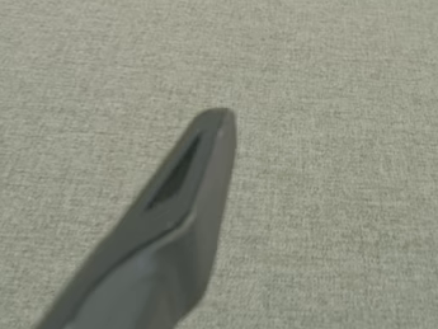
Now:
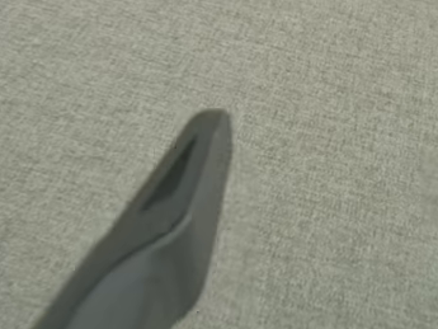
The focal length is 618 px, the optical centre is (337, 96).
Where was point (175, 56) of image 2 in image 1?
[3, 158]
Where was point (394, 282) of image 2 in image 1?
[219, 320]
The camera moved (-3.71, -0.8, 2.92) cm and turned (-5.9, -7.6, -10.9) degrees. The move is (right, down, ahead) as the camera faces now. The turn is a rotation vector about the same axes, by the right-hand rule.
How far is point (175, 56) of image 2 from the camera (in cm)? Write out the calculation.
Same point in image 1: (3, 158)
Lens distortion: small
With the camera's turn undone = (3, 158) rotated by (5.9, 7.6, 10.9) degrees = (103, 40)
Disparity in x = 103 - 175 = -72 px
Pixels from centre = 103 - 337 = -234 px
Depth = (focal length · move right - pixels from centre · move ahead) / disparity = (618 · (-3.71) - (-234) · 2.92) / (-72) = (-2292.78 - (-683.28)) / (-72) = -1609.5 / (-72) = 22.4 cm
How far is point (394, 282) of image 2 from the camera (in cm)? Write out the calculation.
Same point in image 1: (219, 320)
Lens distortion: small
With the camera's turn undone = (219, 320) rotated by (5.9, 7.6, 10.9) degrees = (272, 230)
Disparity in x = 272 - 394 = -122 px
Pixels from centre = 272 - 337 = -65 px
Depth = (focal length · move right - pixels from centre · move ahead) / disparity = (618 · (-3.71) - (-65) · 2.92) / (-122) = (-2292.78 - (-189.8)) / (-122) = -2102.98 / (-122) = 17.2 cm
